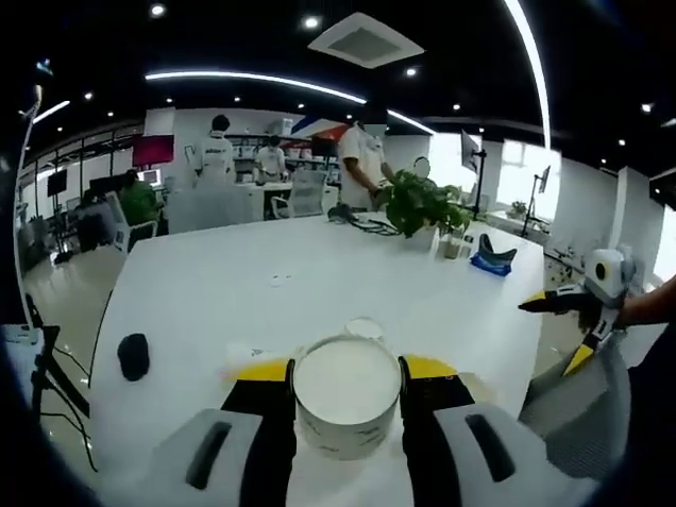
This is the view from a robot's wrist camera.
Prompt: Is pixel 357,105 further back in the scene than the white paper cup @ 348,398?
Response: Yep

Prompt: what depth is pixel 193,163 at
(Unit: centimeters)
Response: 180.7 cm

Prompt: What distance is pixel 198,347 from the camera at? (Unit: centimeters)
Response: 31.2 cm

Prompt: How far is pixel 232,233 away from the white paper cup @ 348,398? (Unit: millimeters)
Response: 954 mm

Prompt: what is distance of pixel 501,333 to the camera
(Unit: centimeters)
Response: 39.1 cm

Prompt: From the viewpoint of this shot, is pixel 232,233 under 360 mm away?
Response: Nope

